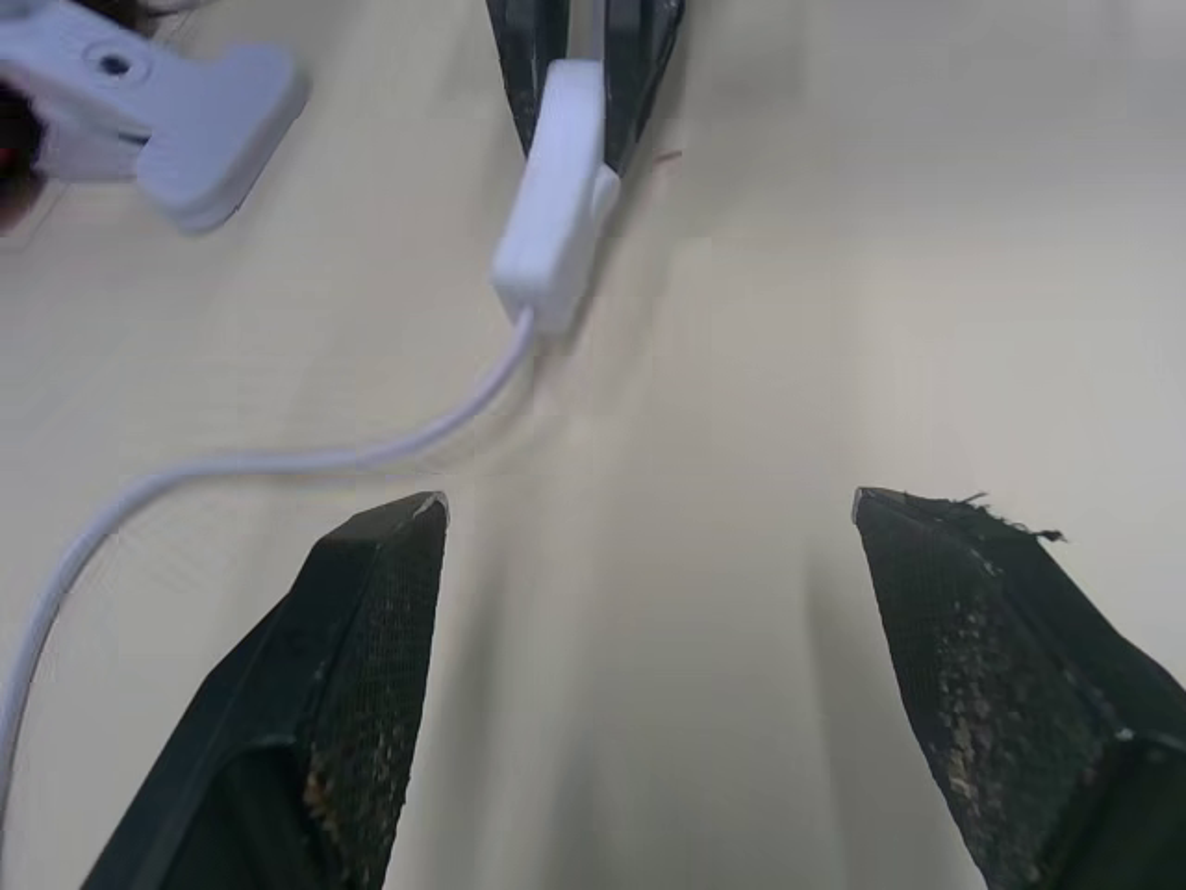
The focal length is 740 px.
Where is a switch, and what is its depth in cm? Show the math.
Location: (553, 195)
Endpoints: (520, 184), (611, 210)
Size in the image = sqrt((611 - 520)^2 + (210 - 184)^2) = 95 px
True size: about 2.1 cm
Distance = focal length * true size / size in the image = 740 * 2.1 / 95 = 16.4 cm
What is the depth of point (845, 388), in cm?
15.0
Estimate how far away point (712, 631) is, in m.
0.135
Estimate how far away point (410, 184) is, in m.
0.216
